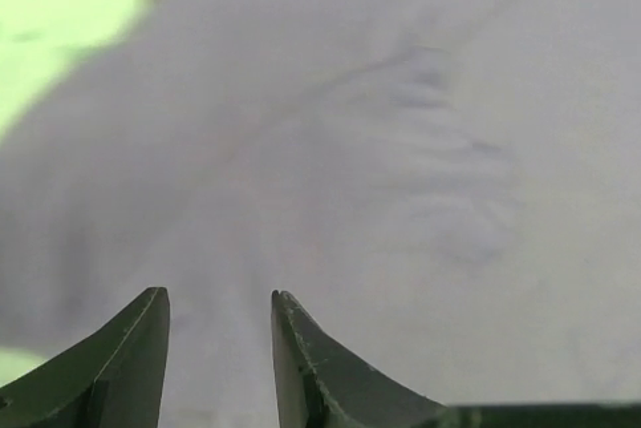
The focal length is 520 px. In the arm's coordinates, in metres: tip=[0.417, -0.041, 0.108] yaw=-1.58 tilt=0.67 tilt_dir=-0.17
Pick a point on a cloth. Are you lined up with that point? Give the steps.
Cloth: pixel (388, 116)
Where the gripper would land if lowered vertically: (201, 228)
Error right in the picture: about 0.090 m
Error up in the picture: about 0.053 m
Picture right, in the arm's axes = (cos(yaw), sin(yaw)) = (cos(-1.58), sin(-1.58)) = (-0.009, -1.000)
Picture up, in the arm's axes = (-sin(yaw), cos(yaw)) = (1.000, -0.009)
Move = error right * picture right + error up * picture up = 0.090 * (-0.009, -1.000) + 0.053 * (1.000, -0.009) = (0.052, -0.090) m
New position = tip + move = (0.417, -0.041) + (0.052, -0.090) = (0.469, -0.131) m
Length of the move = sqrt(0.052^2 + (-0.090)^2) = 0.104 m
Lined up (within 0.02 m)? 0.104 >= 0.02, so no
